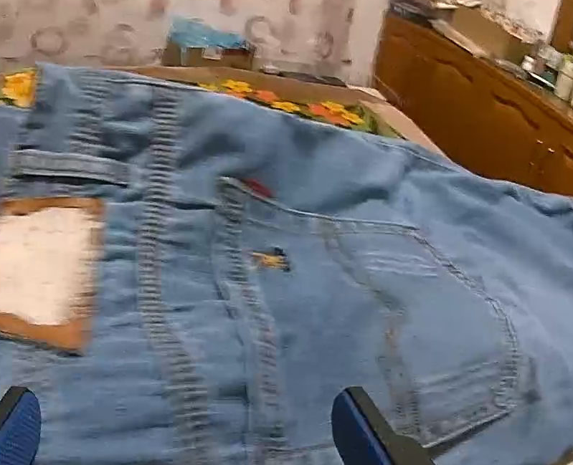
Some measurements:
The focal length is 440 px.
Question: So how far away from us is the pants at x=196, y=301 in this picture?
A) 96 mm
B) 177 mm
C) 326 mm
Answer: B

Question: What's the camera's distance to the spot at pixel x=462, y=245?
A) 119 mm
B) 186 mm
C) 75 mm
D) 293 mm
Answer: D

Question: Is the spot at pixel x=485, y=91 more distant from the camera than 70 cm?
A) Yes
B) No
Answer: A

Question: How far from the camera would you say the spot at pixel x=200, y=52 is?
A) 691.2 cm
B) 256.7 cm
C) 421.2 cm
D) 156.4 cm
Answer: D

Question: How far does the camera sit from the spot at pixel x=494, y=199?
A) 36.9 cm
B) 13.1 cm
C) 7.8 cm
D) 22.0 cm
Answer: A

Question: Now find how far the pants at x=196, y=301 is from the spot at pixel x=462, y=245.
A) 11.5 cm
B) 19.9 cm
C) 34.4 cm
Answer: B

